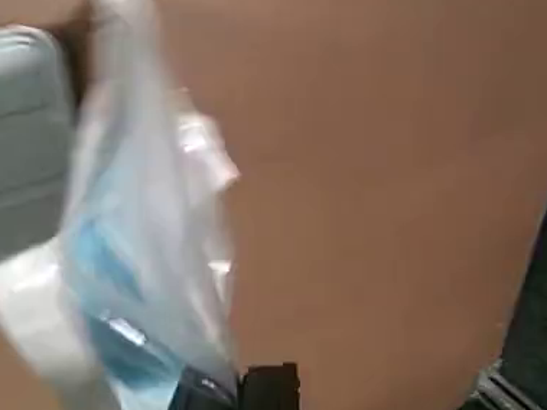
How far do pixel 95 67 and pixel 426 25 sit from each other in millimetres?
258

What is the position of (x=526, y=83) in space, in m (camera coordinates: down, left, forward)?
(-0.120, -0.248, 0.548)

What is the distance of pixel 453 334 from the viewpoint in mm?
720

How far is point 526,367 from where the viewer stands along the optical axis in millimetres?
815

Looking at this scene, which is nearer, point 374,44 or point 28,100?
point 28,100

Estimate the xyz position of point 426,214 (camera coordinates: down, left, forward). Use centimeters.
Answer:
(0.9, -15.1, 55.0)

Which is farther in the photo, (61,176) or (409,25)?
(409,25)

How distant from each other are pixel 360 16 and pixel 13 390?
34.2cm

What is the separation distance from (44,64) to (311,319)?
33.0 centimetres

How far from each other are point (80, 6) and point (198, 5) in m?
0.067

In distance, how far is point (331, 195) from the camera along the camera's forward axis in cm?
45.5

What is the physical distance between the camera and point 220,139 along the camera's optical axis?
0.368 m

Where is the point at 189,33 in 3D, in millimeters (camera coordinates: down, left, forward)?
(-98, 48, 323)

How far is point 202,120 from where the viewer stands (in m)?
0.352

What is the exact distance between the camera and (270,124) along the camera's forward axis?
38.6 centimetres

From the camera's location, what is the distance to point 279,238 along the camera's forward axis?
17.47 inches

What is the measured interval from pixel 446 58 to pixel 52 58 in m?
0.315

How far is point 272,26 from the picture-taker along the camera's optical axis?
35.2 cm

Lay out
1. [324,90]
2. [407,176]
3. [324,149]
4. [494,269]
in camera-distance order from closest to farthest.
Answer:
[324,90] → [324,149] → [407,176] → [494,269]

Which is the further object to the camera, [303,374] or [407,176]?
[303,374]

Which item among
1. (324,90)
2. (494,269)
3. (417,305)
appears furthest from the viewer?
(494,269)

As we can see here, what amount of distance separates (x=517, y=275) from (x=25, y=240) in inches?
25.41

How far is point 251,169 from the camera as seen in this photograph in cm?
39.5
